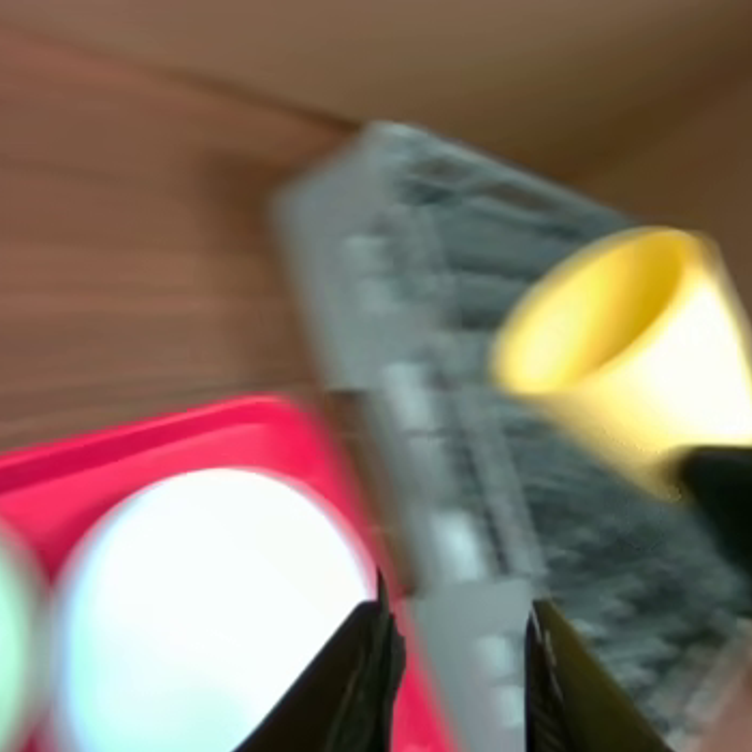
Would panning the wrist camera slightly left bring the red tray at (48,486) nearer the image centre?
yes
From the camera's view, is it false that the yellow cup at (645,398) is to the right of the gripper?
no
